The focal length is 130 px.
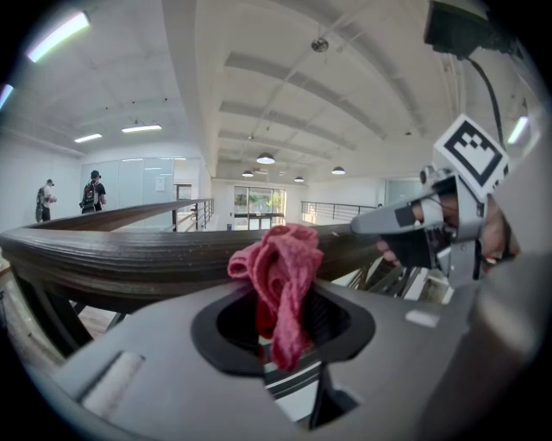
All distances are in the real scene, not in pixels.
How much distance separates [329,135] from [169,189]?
19.269 feet

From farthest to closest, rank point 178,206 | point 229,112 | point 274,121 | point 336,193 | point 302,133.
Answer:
point 336,193 > point 302,133 > point 274,121 > point 229,112 > point 178,206

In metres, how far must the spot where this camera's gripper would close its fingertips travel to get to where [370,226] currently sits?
0.118

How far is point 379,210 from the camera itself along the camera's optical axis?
12.9cm

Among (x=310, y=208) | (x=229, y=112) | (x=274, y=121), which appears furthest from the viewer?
(x=310, y=208)

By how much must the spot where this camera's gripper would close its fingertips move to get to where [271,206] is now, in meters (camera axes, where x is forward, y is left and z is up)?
(8.097, 0.385, 0.558)

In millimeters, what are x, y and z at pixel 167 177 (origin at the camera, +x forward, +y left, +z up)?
(3291, 3455, 1176)

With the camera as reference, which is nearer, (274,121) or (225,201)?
(274,121)

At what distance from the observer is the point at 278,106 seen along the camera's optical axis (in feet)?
9.884

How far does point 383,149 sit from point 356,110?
2242 millimetres

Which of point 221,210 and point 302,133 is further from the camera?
point 221,210

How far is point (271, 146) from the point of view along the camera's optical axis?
5015mm

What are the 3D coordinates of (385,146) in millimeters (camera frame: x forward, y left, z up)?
(3789, -4156, 2600)

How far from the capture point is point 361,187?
511.7 cm

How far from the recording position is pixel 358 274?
2821 millimetres

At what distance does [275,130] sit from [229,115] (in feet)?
5.454

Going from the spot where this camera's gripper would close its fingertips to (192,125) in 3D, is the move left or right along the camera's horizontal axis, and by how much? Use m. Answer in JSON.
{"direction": "left", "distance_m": 1.228}

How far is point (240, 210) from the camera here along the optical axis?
7502 mm

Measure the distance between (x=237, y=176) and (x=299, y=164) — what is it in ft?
11.502

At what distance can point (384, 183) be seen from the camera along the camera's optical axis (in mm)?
4947

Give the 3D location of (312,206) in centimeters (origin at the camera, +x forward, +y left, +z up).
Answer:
(768.9, -215.4, 47.9)

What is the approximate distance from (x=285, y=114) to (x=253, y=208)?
5455mm

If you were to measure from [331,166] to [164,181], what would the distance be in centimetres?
716.0

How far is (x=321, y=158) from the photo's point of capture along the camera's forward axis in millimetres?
5924

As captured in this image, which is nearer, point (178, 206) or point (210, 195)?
point (178, 206)

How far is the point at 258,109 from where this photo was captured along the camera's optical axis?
316.4cm
